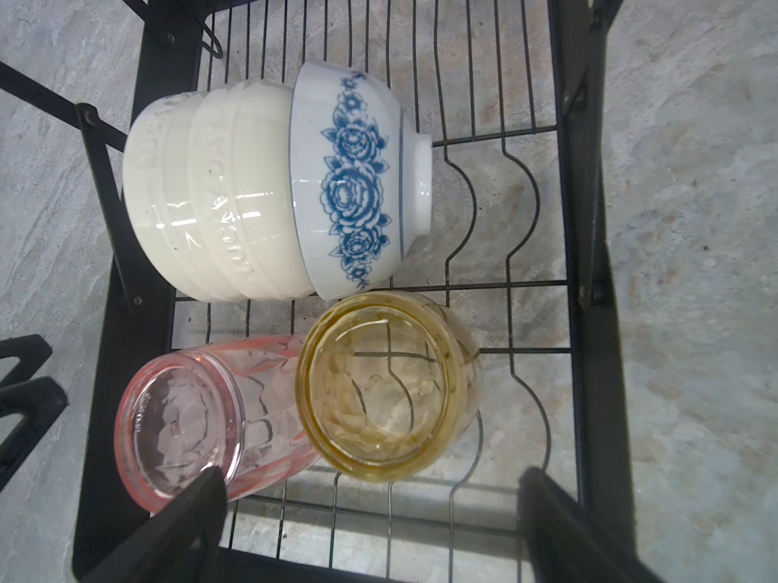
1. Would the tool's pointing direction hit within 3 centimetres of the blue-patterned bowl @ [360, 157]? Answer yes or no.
No.
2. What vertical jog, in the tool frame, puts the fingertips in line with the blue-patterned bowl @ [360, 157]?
Up 7.4 centimetres.
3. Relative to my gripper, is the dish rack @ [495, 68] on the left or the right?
Right.
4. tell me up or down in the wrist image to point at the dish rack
Up.
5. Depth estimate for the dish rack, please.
23.8 centimetres.
